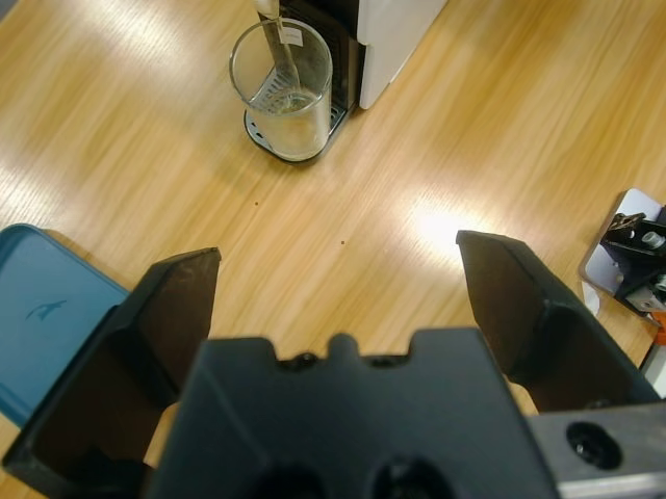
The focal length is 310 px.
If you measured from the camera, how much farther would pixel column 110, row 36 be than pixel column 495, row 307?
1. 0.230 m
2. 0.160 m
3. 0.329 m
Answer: 1.
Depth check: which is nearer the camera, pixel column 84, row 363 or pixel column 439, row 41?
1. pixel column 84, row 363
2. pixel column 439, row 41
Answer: 1.
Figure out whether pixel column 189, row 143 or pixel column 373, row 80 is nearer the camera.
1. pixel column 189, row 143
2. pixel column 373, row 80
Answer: 2.
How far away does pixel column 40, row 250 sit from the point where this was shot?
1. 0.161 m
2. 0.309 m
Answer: 2.
